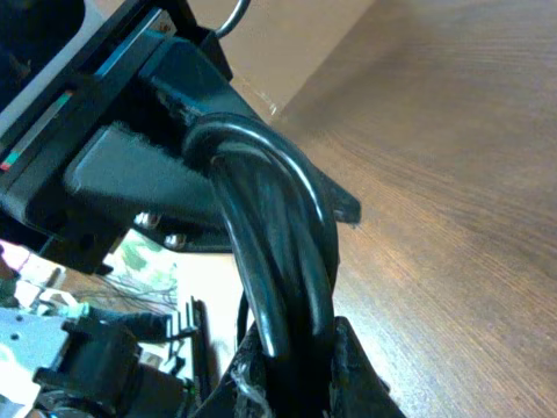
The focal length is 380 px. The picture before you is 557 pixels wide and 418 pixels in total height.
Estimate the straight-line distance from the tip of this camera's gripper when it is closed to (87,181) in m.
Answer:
0.074

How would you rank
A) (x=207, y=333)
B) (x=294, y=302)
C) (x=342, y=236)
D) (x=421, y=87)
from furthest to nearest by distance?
(x=207, y=333) → (x=421, y=87) → (x=342, y=236) → (x=294, y=302)

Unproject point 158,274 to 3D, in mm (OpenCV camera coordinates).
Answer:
(-809, 445, 2615)

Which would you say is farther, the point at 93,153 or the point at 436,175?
the point at 436,175

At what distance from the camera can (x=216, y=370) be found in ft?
1.535

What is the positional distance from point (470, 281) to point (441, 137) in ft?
0.595

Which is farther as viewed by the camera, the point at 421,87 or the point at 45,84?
the point at 421,87

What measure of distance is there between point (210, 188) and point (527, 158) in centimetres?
29.3

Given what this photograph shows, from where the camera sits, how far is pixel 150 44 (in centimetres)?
12.6

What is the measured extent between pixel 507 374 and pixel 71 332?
14.42 inches

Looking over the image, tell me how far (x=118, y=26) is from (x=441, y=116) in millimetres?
374

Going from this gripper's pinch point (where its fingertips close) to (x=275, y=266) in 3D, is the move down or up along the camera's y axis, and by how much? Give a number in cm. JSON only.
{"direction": "up", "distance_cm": 2.1}

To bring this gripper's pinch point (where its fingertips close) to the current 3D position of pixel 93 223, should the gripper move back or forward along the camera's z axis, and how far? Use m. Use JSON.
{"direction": "forward", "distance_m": 0.035}

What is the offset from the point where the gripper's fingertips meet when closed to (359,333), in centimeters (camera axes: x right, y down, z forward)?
(6.5, 7.6, 23.4)

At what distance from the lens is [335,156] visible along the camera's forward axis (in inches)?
21.77

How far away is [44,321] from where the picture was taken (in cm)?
36.2

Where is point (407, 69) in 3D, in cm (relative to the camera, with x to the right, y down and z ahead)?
(19.1, -20.6, 54.2)

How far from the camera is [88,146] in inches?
4.46

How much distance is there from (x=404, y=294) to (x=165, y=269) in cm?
250.0

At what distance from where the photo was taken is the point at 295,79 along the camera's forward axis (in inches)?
35.06

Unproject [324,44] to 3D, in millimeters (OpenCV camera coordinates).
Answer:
(109, -386, 876)

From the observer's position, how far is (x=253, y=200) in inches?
3.61

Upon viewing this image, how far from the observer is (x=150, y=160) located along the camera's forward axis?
11.1cm

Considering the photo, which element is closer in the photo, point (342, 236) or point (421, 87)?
point (342, 236)

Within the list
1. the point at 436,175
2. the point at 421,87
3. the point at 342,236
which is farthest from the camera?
the point at 421,87

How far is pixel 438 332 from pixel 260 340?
0.233m

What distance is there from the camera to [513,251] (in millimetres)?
261
